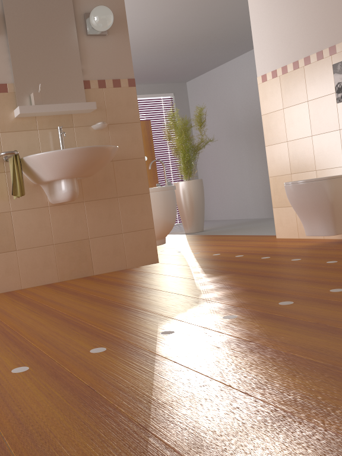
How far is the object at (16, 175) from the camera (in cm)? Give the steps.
Edge pixels: (13, 154), (19, 197)
Actual span ≈ 27.7 cm
Span in the image = sqrt((19 - 13)^2 + (197 - 154)^2) = 43 px
Focal length ≈ 530 px
Distance = focal length * actual span / span in the image = 530 * 27.7 / 43 = 341.4 cm
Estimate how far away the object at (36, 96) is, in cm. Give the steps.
Edge pixels: (40, 83), (40, 104)
Actual span ≈ 14.0 cm
Span in the image = 104 - 83 = 21 px
Distance = focal length * actual span / span in the image = 530 * 14.0 / 21 = 353.3 cm
